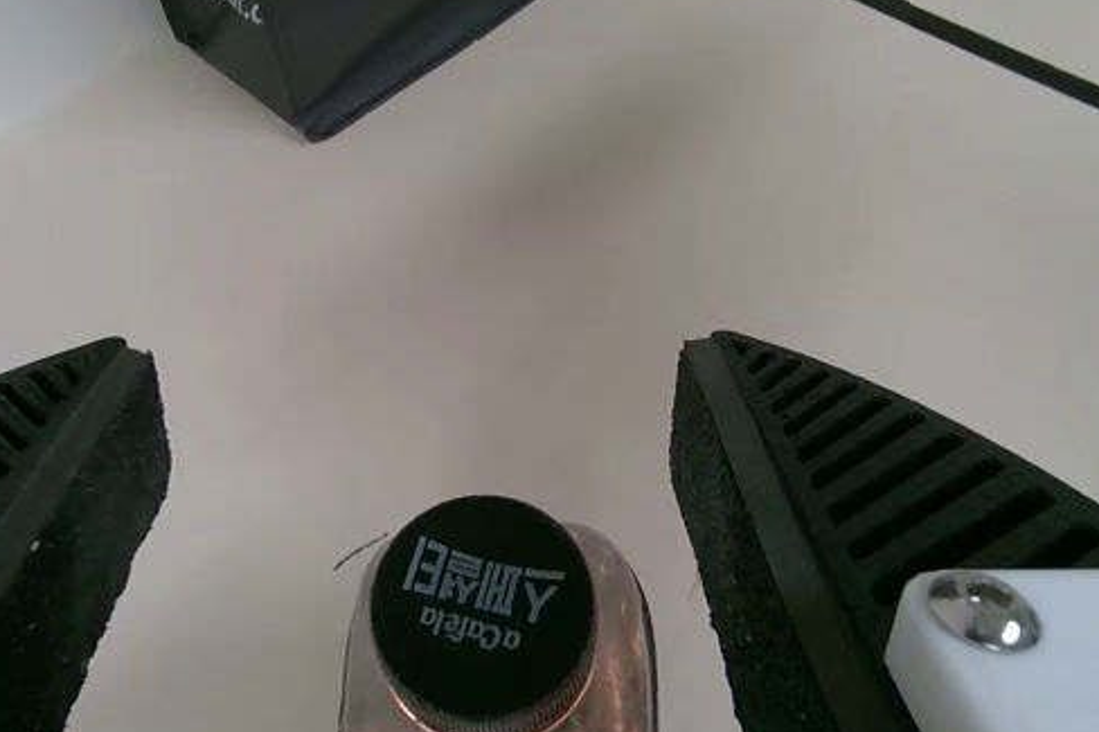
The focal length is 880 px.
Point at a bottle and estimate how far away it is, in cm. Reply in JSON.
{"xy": [501, 676], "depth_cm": 13.9}
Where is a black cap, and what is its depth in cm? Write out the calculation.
Pixel: (485, 616)
Edge pixels: (372, 621), (595, 621)
Span in pixels = 595 − 372 = 223 px
Actual span ≈ 3.7 cm
Distance = focal length × actual span ÷ span in pixels = 880 × 3.7 ÷ 223 = 14.6 cm
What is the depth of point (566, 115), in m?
0.45
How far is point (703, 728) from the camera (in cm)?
28.0
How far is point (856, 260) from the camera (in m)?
0.38
